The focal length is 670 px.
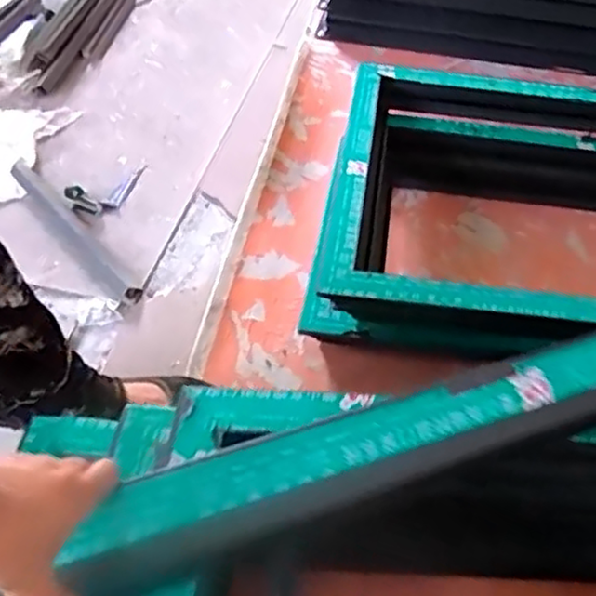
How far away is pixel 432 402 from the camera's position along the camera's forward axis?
1.848ft

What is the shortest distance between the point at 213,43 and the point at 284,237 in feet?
2.29

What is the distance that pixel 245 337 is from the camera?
3.595 ft

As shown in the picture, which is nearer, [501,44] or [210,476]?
[210,476]

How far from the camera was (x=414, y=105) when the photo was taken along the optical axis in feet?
4.06

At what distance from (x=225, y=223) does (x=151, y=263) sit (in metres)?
0.15

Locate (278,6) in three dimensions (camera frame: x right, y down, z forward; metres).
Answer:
(-0.049, -0.798, 1.782)

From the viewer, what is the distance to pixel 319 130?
138.8 cm

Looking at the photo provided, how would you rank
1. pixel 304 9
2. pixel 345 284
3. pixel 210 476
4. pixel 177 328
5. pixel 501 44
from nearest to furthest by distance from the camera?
1. pixel 210 476
2. pixel 345 284
3. pixel 177 328
4. pixel 501 44
5. pixel 304 9

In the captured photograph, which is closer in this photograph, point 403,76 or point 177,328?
point 177,328

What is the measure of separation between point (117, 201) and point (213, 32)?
657 millimetres

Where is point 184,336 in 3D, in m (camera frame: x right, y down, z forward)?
(-0.172, 0.054, 1.103)

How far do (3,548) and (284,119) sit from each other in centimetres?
109.7

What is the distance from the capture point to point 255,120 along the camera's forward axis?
145.0cm

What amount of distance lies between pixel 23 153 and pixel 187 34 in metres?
0.58

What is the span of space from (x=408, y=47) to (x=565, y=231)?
0.68 metres

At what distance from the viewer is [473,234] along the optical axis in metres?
1.22

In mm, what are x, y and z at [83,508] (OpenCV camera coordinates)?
(-142, 140, 495)

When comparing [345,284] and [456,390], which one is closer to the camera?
[456,390]

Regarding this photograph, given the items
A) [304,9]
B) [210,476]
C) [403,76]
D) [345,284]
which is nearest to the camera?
[210,476]

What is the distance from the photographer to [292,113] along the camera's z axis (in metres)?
1.41

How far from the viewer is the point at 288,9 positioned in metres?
1.75

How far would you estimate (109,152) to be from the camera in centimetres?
137.8
